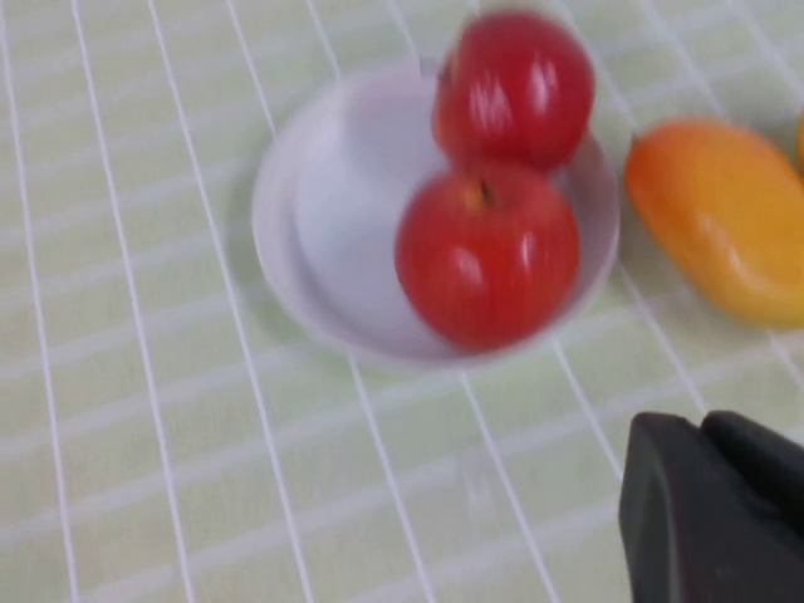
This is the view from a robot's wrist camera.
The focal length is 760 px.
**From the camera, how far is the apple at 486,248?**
Depth: 30.9 centimetres.

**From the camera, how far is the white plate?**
Depth: 42.1 centimetres.

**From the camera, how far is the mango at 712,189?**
Depth: 33.9 centimetres.

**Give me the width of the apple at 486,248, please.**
Looks like 8.0 centimetres.

